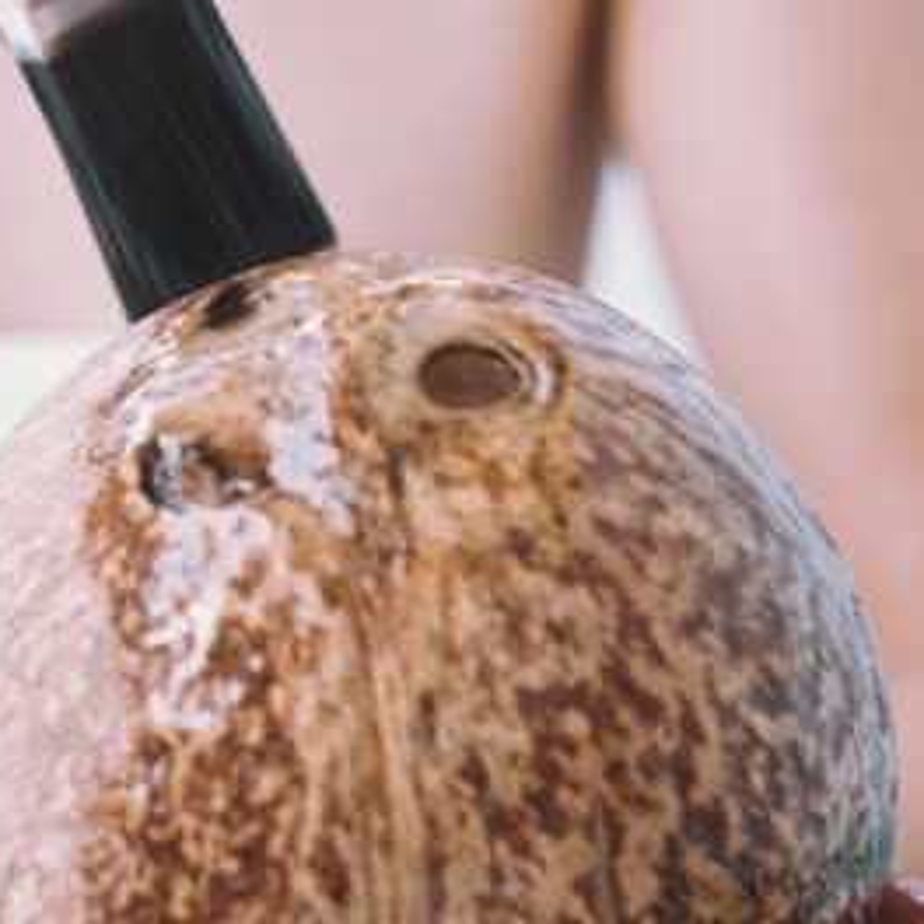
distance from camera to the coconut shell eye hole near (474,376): 14.8 inches.
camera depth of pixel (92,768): 14.1 inches.
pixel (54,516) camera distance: 14.7 inches.
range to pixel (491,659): 13.9 inches.
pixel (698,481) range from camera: 14.5 inches.
